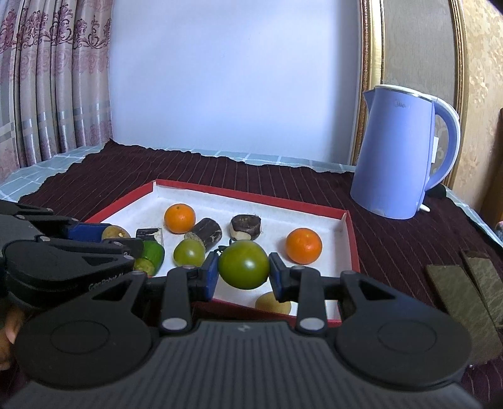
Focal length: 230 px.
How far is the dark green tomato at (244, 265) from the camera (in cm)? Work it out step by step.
True size ≈ 2.9 cm
Edges: (244, 240), (244, 289)
Apparent size = 289 − 240 = 49 px
Depth = focal length × true size / apparent size = 230 × 2.9 / 49 = 13.6 cm
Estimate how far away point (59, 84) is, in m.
0.73
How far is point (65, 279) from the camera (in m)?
0.07
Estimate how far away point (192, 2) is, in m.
0.73
